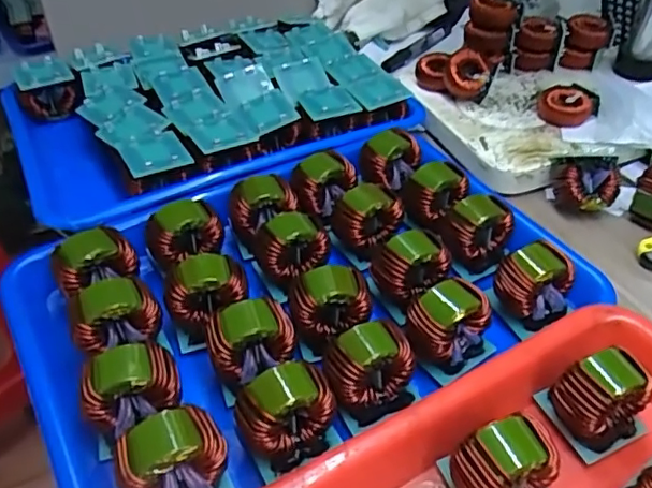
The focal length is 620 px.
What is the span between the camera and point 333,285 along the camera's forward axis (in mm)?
376

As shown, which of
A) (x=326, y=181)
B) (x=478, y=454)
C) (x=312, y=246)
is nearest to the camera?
(x=478, y=454)

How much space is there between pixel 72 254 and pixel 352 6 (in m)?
0.48

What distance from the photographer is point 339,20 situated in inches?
28.72

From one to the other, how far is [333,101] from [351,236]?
0.551ft

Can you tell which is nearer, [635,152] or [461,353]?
[461,353]

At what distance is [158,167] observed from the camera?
468 mm

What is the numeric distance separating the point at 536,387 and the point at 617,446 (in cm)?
5.2

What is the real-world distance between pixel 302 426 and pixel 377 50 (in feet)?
1.68

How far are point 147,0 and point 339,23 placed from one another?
270mm

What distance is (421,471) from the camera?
0.32 metres

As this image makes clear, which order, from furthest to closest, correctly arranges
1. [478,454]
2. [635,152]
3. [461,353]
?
1. [635,152]
2. [461,353]
3. [478,454]

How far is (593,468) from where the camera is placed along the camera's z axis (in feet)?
1.05

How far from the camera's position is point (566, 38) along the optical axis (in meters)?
0.59

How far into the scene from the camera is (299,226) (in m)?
0.41

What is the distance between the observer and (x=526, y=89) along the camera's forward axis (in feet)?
1.96

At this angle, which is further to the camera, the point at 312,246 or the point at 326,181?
the point at 326,181

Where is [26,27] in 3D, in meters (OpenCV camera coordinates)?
(-0.624, -0.454, 1.335)

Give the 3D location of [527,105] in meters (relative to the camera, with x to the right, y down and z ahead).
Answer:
(0.193, -0.133, 0.574)

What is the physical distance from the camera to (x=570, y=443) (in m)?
0.33

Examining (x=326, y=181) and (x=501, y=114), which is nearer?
(x=326, y=181)

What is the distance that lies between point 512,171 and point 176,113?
287 mm

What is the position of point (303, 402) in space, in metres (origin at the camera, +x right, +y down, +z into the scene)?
(-0.011, 0.078, 0.306)
